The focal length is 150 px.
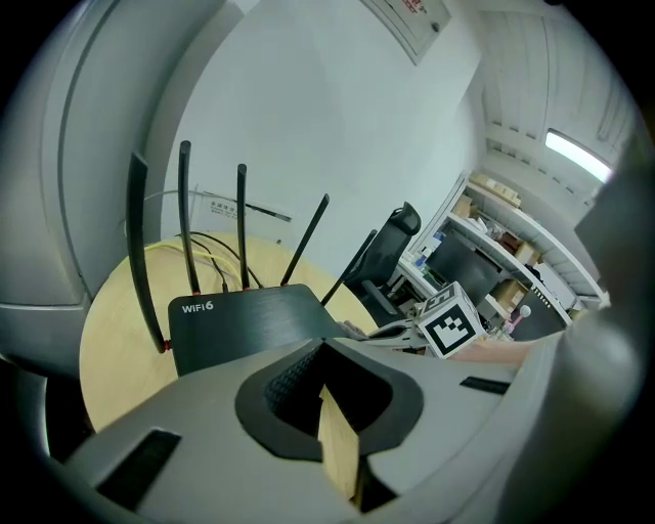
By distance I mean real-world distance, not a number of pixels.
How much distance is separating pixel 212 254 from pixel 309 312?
0.257 meters

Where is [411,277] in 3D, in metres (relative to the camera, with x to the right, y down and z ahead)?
(0.756, 0.163, 1.234)

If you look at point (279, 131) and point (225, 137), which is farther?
point (279, 131)

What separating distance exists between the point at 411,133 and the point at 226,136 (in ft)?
2.391

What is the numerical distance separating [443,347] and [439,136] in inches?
41.55

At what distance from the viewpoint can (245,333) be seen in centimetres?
17.8

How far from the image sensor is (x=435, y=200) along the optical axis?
1311 mm

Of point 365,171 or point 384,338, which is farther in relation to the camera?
point 365,171

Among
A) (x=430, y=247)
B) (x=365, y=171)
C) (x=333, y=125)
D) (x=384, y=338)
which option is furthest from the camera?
(x=430, y=247)

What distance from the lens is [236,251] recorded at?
369 mm

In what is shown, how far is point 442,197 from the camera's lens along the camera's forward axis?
53.75 inches

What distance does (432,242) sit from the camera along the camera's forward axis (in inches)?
60.18

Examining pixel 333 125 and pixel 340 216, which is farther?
pixel 340 216

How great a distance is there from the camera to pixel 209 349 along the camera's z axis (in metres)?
0.136

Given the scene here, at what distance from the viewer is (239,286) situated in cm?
28.5

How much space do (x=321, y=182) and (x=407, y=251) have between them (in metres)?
1.587

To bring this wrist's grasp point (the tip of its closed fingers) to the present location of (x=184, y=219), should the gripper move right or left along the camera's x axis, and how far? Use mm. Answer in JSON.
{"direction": "left", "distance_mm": 152}

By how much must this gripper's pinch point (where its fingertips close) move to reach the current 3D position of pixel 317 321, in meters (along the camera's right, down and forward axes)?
(-0.021, 0.059, 0.154)

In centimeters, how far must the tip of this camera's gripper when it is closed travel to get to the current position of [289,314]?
15.5

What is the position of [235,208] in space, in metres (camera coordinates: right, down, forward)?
(-0.265, -0.152, 0.410)

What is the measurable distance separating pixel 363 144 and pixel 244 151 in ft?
1.327

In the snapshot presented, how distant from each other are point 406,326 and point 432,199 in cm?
151.7

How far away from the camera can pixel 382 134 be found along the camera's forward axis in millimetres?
475

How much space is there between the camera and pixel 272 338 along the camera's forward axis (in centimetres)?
19.5

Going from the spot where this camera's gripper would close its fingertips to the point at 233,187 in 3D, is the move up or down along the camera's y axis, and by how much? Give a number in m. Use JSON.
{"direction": "up", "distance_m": 0.258}

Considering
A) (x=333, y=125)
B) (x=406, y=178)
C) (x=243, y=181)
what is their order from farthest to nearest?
(x=406, y=178) > (x=333, y=125) > (x=243, y=181)

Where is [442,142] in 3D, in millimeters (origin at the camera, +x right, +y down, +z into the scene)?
(698, -693, 651)
